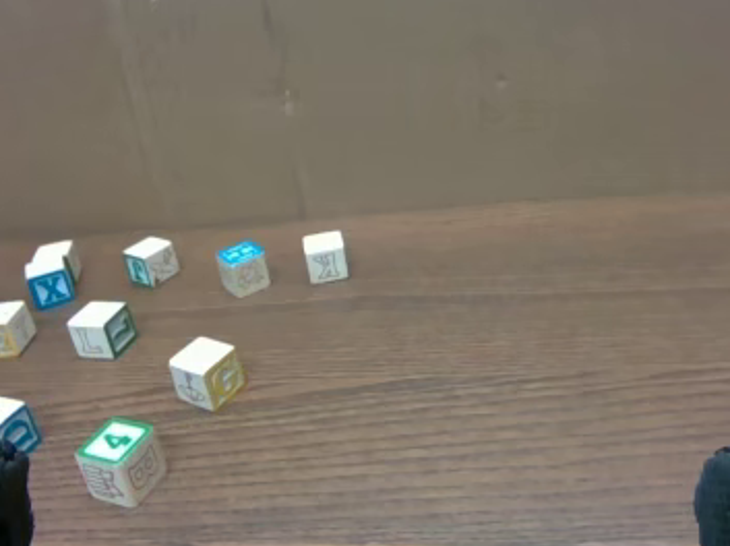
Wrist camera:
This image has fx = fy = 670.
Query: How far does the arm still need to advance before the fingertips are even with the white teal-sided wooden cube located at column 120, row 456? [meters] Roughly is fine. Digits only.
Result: 0.19
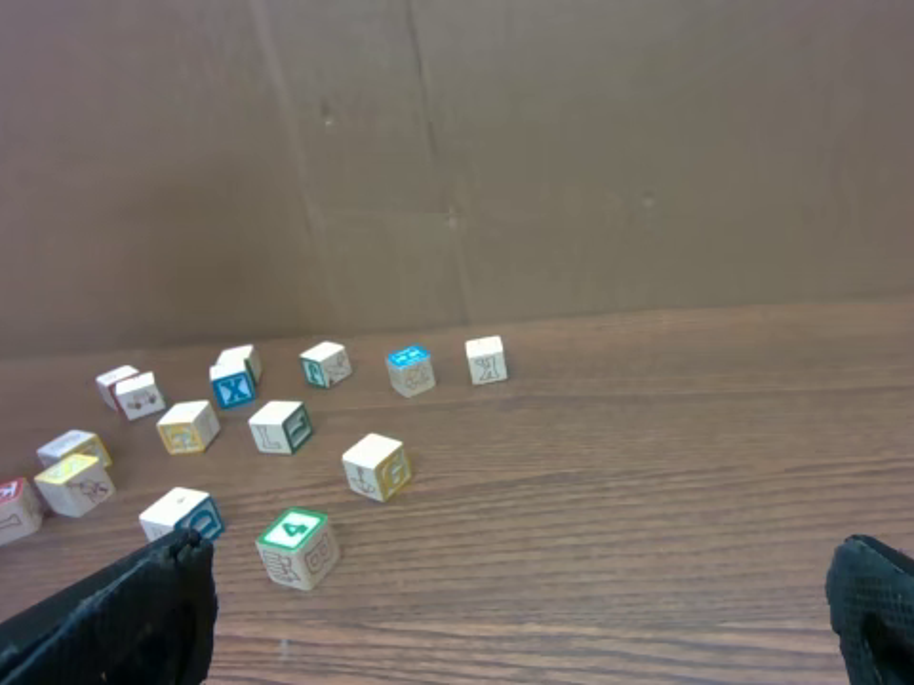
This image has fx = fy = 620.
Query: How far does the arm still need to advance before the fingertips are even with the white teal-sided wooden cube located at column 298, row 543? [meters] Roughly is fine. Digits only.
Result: 0.19
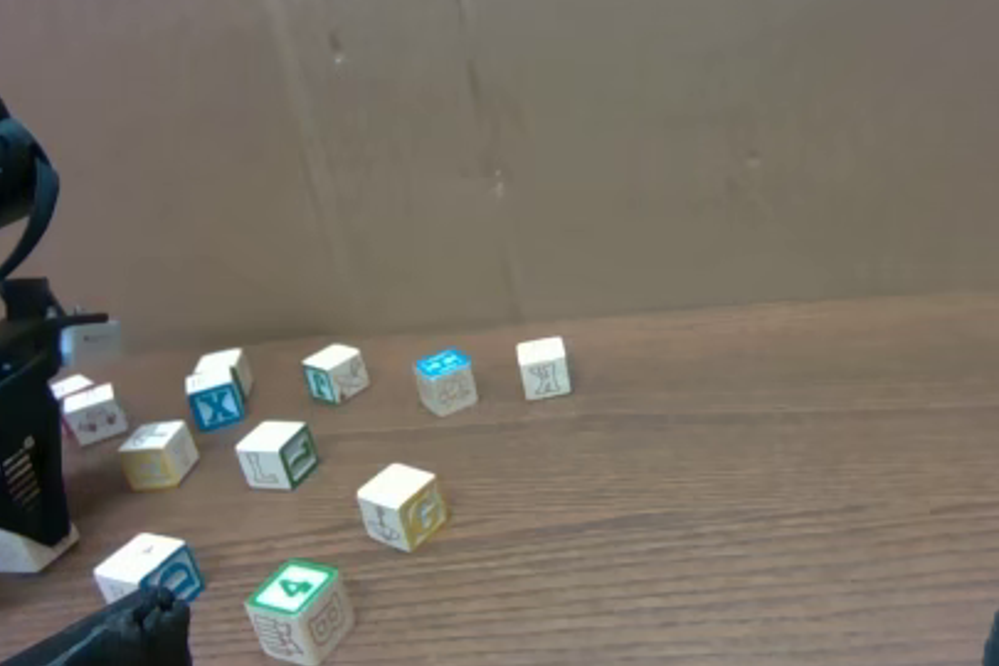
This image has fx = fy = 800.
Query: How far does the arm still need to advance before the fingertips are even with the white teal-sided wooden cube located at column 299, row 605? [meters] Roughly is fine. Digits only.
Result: 0.19
